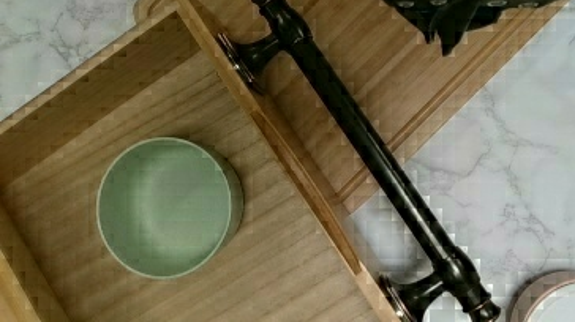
Which is closer to the camera if you compare the black bar handle and the cutting board? Answer in a sentence. -> That would be the black bar handle.
To pick up the pale green bowl, how wide is it across? Tell me briefly. -> About 115 mm across.
What is the true 3D distance from the cutting board @ [379, 30] to the black bar handle @ [356, 139]? Tell me briefly. -> Around 131 mm.
